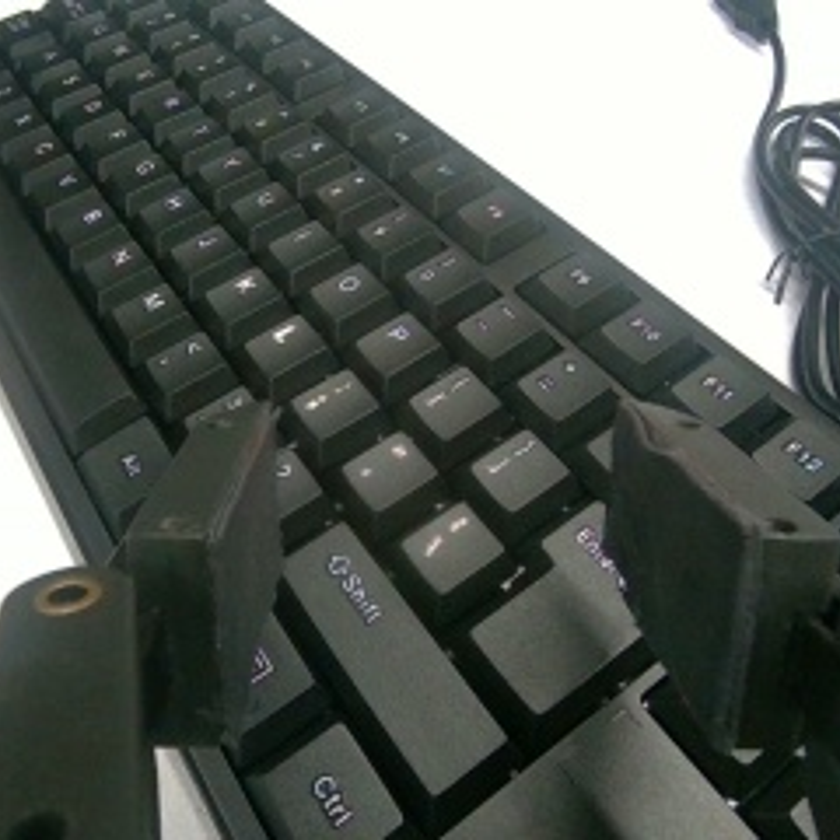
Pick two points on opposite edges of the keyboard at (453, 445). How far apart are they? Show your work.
True size ≈ 12.9 cm
Edges: (200, 782), (601, 251)
Size in pixels = √((601 − 200)² + (782 − 251)²) = 665 px
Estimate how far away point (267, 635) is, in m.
0.125
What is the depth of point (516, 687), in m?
0.115
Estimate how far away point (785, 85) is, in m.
0.240
